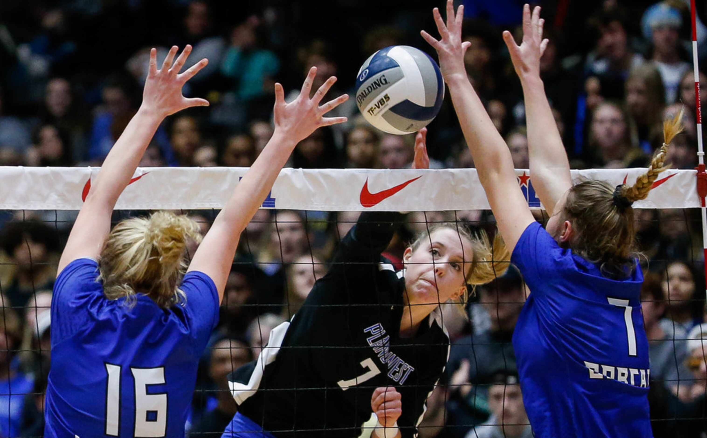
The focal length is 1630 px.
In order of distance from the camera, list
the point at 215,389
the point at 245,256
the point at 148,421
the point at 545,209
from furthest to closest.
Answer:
the point at 245,256 → the point at 215,389 → the point at 545,209 → the point at 148,421

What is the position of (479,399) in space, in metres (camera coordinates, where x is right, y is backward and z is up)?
(0.92, -11.81, -1.31)

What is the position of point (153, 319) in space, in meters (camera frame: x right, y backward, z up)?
(-0.58, -4.73, -0.29)

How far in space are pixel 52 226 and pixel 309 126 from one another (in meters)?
8.14

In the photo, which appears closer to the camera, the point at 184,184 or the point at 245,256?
the point at 184,184

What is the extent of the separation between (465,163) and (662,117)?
1.88 metres

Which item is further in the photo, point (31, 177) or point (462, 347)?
point (462, 347)

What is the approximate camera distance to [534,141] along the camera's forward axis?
660 cm

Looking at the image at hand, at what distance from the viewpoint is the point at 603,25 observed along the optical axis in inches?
632

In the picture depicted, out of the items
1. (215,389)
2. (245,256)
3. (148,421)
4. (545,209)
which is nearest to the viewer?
(148,421)

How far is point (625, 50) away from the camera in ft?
51.8

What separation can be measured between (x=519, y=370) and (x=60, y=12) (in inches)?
501

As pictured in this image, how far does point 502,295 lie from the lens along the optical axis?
12.7m

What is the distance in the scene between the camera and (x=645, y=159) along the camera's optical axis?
556 inches

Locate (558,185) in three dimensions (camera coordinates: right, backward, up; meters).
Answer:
(0.81, -6.42, 0.13)

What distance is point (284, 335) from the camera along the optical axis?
8266mm

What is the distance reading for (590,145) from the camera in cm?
1500

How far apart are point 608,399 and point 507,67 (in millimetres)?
11374

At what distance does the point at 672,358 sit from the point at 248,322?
3.28 m

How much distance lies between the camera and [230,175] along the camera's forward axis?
7.61 metres

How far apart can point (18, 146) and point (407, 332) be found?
326 inches

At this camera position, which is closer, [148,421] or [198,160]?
[148,421]

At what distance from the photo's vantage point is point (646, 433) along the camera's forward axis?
5.32 metres
